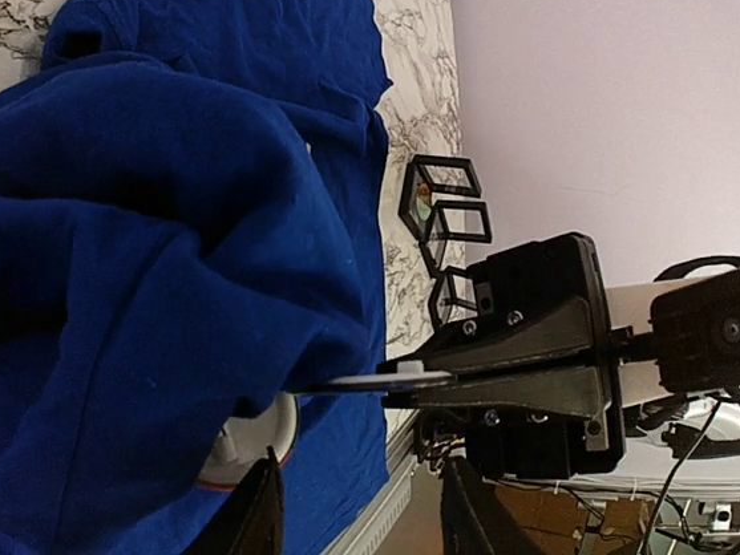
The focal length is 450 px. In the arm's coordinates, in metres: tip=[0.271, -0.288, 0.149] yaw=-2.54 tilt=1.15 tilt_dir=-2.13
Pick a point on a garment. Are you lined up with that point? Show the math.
Garment: at (105, 345)
Spot straight below the gripper: (61, 366)
Error right in the image ≈ -0.040 m, after correcting for the viewing angle (in raw pixels, the point is right of the landing spot)
Error up in the image ≈ 0.037 m
Image right, in the arm's axes = (cos(yaw), sin(yaw)) = (cos(-2.54), sin(-2.54)) = (-0.824, -0.566)
Image up, in the arm's axes = (-sin(yaw), cos(yaw)) = (0.566, -0.824)
Move = error right × image right + error up × image up = -0.040 × (-0.824, -0.566) + 0.037 × (0.566, -0.824) = (0.054, -0.008) m
New position = tip + move = (0.271, -0.288) + (0.054, -0.008) = (0.325, -0.296) m
Distance to move = √(0.054² + (-0.008)²) = 0.055 m
Lined up (within 0.02 m)? 0.055 ≥ 0.02, so no
